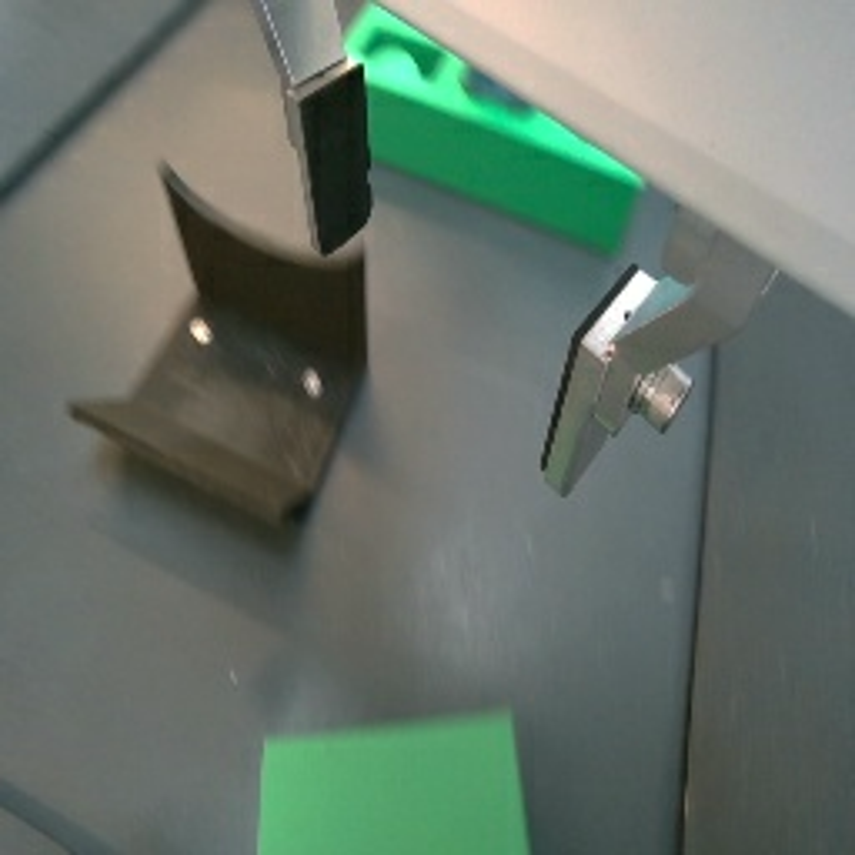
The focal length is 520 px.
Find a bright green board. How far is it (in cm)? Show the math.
Location: (445, 786)
Opposite edges: (262, 784), (519, 784)
Apparent size = 519 - 262 = 257 px
Real size ~ 9.9 cm
Distance = focal length * real size / apparent size = 520 * 9.9 / 257 = 20.0 cm
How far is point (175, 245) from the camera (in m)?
0.362
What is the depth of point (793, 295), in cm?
32.0
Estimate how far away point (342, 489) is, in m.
0.292
